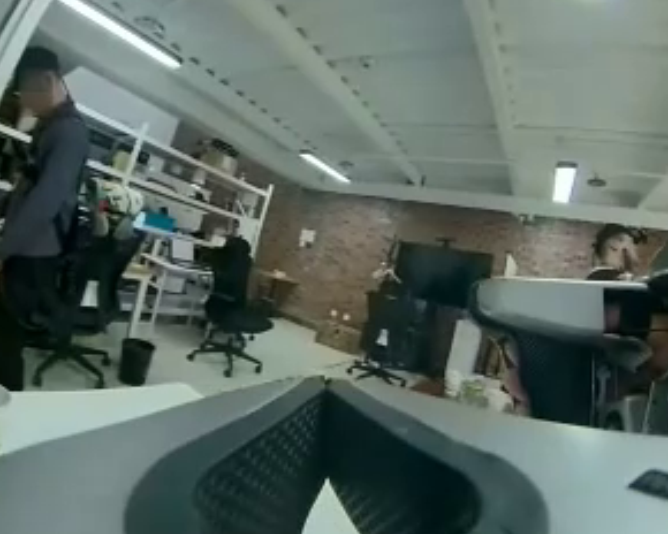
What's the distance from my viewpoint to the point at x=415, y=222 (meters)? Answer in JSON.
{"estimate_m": 4.875}
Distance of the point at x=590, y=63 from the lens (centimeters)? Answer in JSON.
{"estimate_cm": 193.2}
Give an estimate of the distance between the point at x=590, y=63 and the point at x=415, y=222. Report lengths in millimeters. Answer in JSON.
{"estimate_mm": 3144}
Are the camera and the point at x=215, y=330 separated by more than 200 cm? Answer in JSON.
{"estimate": true}
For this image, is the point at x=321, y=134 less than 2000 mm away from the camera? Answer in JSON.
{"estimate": false}
